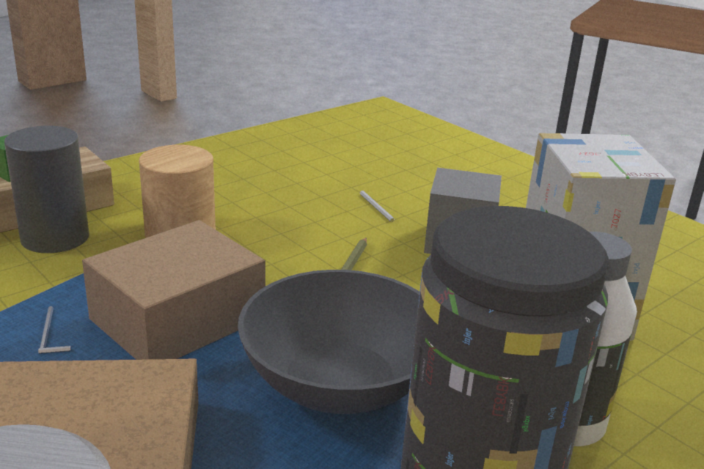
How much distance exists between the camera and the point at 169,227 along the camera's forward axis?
615 millimetres

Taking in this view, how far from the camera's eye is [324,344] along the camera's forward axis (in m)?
0.516

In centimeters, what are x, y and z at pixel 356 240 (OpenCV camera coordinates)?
(0.4, 0.5, 65.4)

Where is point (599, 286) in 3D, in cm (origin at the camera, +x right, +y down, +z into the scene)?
(10.3, 2.2, 33.4)

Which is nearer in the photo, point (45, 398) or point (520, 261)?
point (520, 261)

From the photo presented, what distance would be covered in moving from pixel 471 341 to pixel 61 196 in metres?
0.378

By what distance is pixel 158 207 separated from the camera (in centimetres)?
60.9

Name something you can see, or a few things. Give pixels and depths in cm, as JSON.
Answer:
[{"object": "box", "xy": [171, 290], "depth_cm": 48.5}, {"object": "jar", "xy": [504, 341], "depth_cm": 32.7}]

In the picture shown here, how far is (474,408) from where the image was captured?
0.347m

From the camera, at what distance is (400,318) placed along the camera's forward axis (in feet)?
1.679

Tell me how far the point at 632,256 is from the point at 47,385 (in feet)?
1.177

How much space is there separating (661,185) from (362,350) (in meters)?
0.211

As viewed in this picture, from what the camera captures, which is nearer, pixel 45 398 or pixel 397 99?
pixel 45 398

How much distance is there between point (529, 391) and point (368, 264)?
0.293 meters

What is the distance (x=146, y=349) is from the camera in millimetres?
483

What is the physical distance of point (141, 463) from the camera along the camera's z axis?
1.239ft

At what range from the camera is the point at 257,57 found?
10.729 feet

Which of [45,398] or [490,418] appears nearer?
[490,418]
